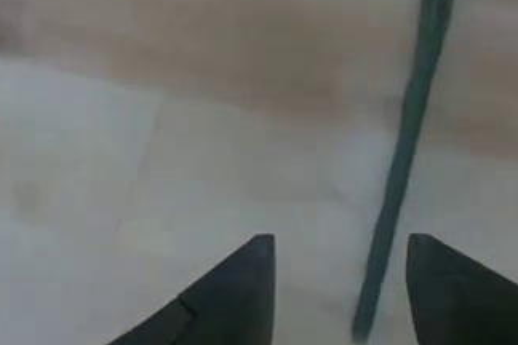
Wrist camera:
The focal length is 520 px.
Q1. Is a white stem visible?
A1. no

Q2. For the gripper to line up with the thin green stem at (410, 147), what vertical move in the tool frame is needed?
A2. 1.3 cm up in the wrist view.

